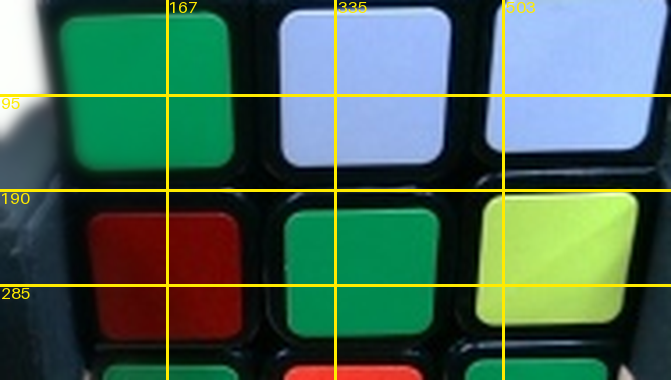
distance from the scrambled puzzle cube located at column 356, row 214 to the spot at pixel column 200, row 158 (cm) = 1.7
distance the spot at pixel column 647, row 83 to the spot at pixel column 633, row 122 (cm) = 0.4
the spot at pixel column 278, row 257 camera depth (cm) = 8.3
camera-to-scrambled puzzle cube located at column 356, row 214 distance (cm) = 8.2
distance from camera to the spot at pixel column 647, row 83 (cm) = 7.9
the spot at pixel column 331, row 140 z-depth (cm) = 7.9
